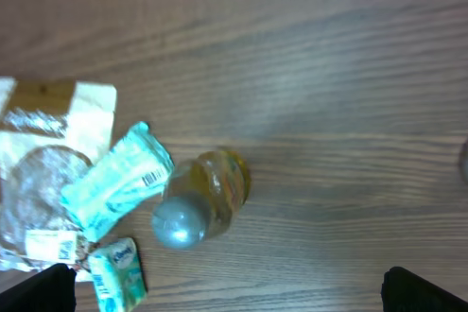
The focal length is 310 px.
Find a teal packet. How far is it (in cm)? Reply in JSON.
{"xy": [113, 263], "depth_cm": 31.2}
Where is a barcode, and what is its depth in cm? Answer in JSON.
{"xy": [151, 178], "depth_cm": 32.0}
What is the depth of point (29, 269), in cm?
34.8
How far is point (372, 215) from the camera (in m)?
0.31
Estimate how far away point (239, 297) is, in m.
0.34
